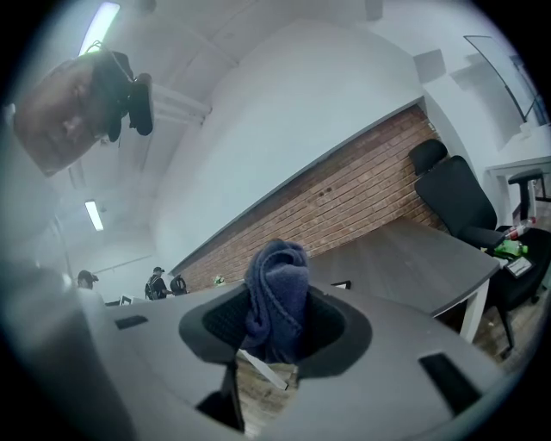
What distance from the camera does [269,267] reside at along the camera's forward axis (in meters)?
0.100

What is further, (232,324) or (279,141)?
(279,141)

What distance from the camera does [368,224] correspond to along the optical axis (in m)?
0.864

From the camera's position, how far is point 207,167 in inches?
52.16

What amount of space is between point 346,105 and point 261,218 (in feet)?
3.895

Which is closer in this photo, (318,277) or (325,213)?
(318,277)

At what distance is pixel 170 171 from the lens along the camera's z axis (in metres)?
1.760

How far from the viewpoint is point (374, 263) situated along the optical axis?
51.7 cm

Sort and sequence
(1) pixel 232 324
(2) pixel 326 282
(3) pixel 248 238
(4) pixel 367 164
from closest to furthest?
(1) pixel 232 324 < (2) pixel 326 282 < (4) pixel 367 164 < (3) pixel 248 238

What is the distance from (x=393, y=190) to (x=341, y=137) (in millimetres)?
537

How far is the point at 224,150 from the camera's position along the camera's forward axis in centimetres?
118.7

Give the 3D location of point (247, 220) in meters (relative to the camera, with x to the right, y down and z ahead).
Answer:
(-0.301, 0.025, 1.371)

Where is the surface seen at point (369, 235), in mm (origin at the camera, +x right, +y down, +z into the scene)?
(680, 129, 816)

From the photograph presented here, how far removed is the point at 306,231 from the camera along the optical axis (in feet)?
3.600

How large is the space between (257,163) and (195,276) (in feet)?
8.141

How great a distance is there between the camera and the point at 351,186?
88.3 centimetres

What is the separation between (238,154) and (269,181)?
425mm

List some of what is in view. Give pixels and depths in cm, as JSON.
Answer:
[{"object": "cloth", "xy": [275, 297], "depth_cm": 8.9}]
